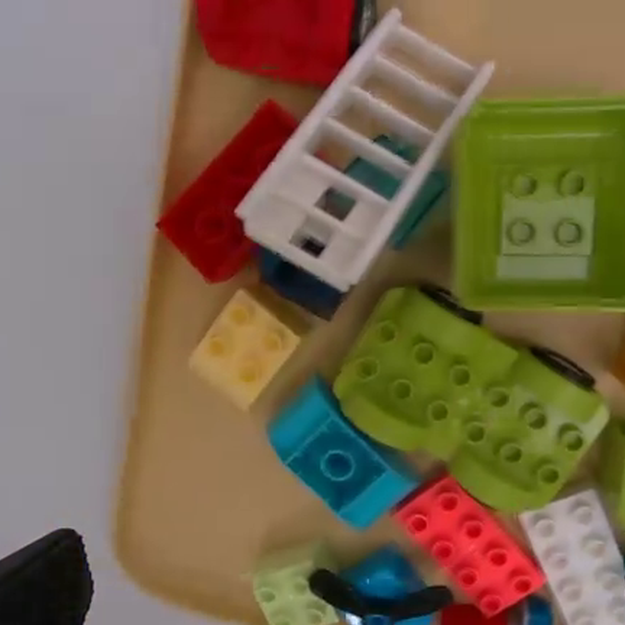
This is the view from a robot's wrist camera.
- If the yellow block seen at <248, 349> switched sides relative to the gripper, would it end up on the camera's left?
- No
- If a scanner read this picture from top to bottom, which of the yellow block seen at <248, 349> or the red block seen at <219, 196> would get scanned last?
- The yellow block
- In the camera image, which way should you move to go from the yellow block seen at <248, 349> toward the white ladder seen at <363, 152>, left or right?
- Right
- Which direction, right or left in the image, do you nudge the white ladder seen at <363, 152> to move it farther from the red block seen at <219, 196>?
- Right
- Using top-left origin pixel coordinates, which of the white ladder seen at <363, 152> or the yellow block seen at <248, 349> has the minimum vertical coordinate?
- The white ladder
